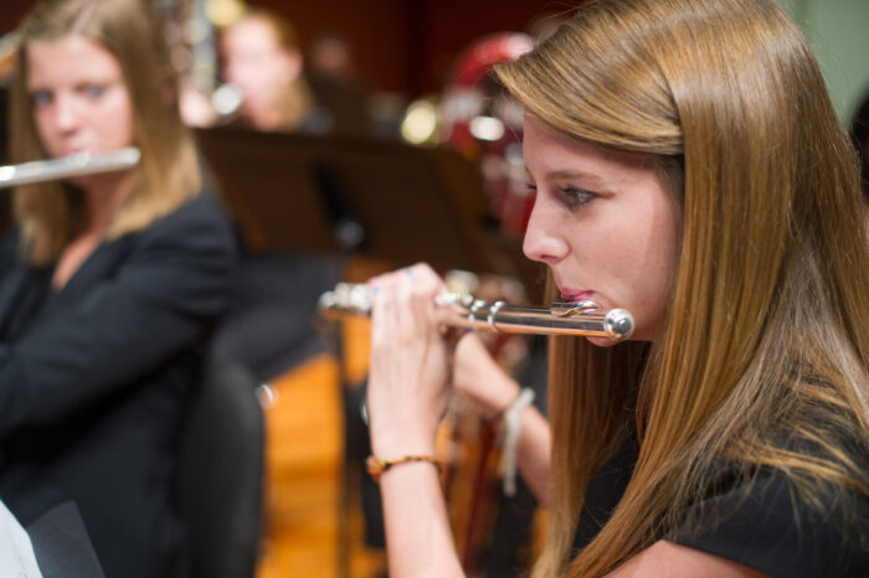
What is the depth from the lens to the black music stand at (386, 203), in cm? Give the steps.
Edges: (198, 132), (513, 269)
True size across the view ≈ 33.3 cm
Size in the image = sqrt((513 - 198)^2 + (269 - 132)^2) = 344 px
Focal length ≈ 2740 px
Depth = focal length * true size / size in the image = 2740 * 33.3 / 344 = 265.2 cm
